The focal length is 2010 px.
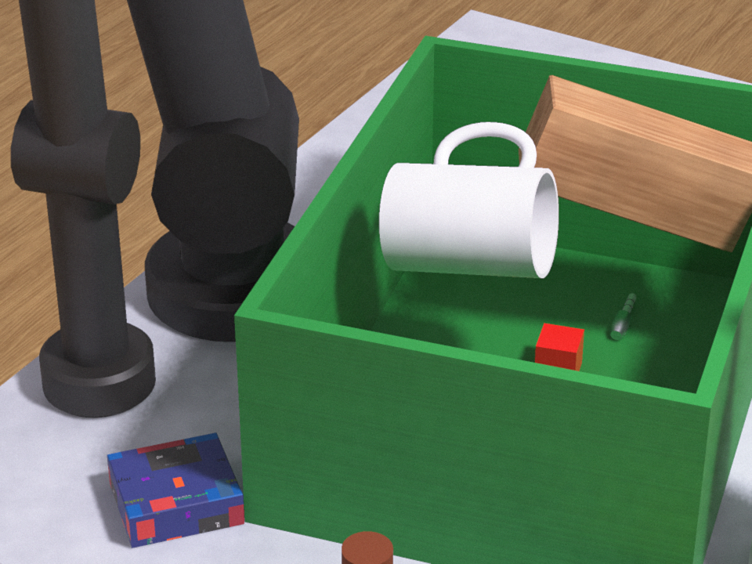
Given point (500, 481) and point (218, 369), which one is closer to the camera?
point (500, 481)

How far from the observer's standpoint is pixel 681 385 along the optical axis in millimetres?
1473

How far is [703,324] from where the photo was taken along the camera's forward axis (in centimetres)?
153.6

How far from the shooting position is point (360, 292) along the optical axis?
4.874 ft

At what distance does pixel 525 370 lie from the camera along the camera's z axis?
1209 mm

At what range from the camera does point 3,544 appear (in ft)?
4.38

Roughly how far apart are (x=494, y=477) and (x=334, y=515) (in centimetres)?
12.3

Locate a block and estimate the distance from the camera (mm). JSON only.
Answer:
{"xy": [643, 164], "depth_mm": 1388}

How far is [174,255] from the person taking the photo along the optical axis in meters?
1.56

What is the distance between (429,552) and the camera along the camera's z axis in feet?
4.31

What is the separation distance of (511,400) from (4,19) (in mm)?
2386

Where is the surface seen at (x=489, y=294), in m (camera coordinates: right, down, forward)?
(0.089, 0.010, 1.570)

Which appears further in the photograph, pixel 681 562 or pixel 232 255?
pixel 232 255

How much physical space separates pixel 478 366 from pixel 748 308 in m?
0.20

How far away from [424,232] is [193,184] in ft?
0.65

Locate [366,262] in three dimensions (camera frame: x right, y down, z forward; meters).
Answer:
(-0.007, -0.015, 1.487)

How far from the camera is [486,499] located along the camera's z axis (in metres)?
1.27

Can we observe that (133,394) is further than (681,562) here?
Yes
